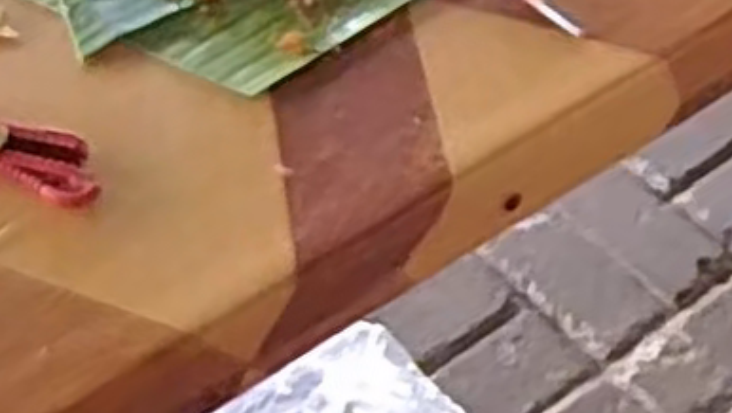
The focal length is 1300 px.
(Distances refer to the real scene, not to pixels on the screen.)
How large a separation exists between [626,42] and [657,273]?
845 mm

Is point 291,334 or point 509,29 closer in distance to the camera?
point 291,334

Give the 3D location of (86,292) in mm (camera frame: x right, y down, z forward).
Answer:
(-107, 33, 487)

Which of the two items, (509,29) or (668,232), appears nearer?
(509,29)

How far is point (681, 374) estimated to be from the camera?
1334mm

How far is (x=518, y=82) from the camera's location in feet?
1.87

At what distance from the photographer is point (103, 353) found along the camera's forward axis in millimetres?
473

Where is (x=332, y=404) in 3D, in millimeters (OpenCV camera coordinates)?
(-26, 151, 990)

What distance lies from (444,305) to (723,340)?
11.02 inches

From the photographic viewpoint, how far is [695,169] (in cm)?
150.7

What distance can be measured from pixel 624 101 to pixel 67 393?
10.98 inches

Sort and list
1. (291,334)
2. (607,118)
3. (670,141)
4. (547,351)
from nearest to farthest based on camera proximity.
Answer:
(291,334), (607,118), (547,351), (670,141)

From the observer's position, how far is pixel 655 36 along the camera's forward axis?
598mm

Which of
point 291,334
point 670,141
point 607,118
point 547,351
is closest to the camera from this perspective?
point 291,334

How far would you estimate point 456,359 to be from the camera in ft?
4.38

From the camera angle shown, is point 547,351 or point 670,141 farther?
point 670,141

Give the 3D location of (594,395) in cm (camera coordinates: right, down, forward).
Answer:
(22.3, 18.6, 131.4)

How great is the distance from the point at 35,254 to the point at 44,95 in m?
0.09

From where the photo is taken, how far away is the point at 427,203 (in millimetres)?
531

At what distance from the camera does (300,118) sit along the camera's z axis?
55.3cm

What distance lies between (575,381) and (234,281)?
2.899 ft

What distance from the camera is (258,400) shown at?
1.12 m

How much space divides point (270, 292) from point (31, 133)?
0.12m
